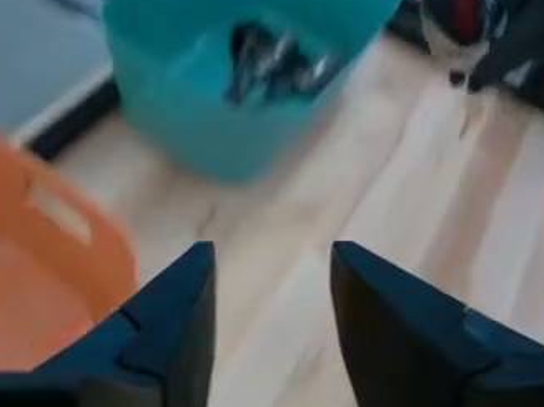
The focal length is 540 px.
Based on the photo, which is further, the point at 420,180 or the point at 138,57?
the point at 420,180

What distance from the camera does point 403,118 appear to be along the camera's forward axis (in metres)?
0.585

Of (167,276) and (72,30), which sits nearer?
(167,276)

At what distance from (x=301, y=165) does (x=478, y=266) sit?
0.181 meters

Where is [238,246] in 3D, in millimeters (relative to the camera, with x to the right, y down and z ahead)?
(-29, 36, 458)

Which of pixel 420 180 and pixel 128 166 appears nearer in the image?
pixel 128 166

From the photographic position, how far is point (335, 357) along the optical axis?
424 mm

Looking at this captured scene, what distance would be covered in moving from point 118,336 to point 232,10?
22.82 inches

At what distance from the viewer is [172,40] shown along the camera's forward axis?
533 millimetres

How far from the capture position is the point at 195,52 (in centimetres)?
56.6

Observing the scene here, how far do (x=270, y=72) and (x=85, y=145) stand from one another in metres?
0.203

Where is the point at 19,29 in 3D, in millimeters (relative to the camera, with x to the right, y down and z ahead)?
(-800, -552, 1610)

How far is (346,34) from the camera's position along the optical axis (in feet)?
1.919

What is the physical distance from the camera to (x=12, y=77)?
149.9 centimetres

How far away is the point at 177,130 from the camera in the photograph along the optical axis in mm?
441

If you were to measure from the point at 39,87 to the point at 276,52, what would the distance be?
1.177 metres

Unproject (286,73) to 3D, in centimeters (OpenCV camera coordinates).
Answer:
(1.5, -13.6, 56.2)

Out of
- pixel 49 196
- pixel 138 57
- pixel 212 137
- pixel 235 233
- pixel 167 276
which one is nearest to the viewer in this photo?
pixel 167 276

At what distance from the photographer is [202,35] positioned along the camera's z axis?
574mm

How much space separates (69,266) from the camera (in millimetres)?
383

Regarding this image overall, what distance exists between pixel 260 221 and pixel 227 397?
15.1 centimetres

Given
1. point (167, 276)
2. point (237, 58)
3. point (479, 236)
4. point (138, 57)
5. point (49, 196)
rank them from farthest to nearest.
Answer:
point (237, 58)
point (479, 236)
point (138, 57)
point (49, 196)
point (167, 276)

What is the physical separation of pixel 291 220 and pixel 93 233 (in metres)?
0.199
